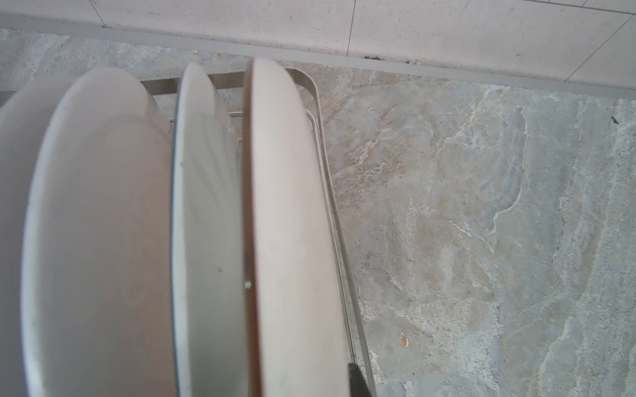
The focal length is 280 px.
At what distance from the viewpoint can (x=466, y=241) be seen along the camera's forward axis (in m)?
0.295

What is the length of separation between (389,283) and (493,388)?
0.417ft

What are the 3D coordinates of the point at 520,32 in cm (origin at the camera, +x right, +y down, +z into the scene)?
(24.8, -18.8, 36.0)

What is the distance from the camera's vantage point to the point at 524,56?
385 mm

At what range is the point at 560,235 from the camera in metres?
0.303

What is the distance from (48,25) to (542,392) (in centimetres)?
68.7

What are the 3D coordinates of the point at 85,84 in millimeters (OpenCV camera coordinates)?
(-83, -38, 103)

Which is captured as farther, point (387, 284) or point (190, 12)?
point (190, 12)

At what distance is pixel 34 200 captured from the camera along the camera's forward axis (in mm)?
73

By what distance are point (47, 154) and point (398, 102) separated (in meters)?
0.342

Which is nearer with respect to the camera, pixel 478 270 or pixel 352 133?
pixel 478 270

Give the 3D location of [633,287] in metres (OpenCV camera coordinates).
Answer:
(0.330, 0.087, 0.286)

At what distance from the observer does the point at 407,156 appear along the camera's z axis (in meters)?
0.330

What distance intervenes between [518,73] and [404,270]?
1.069 ft

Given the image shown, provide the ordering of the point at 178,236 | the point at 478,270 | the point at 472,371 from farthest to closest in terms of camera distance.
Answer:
the point at 478,270, the point at 472,371, the point at 178,236

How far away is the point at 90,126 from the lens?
0.099 metres

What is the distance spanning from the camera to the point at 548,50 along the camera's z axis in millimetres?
377

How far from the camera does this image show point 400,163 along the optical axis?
0.326 m

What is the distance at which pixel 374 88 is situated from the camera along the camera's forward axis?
0.364 m

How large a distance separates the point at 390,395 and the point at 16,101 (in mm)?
294

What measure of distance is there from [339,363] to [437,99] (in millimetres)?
366

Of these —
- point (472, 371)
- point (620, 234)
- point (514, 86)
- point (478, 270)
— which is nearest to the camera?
point (472, 371)

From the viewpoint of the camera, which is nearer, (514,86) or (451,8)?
(451,8)
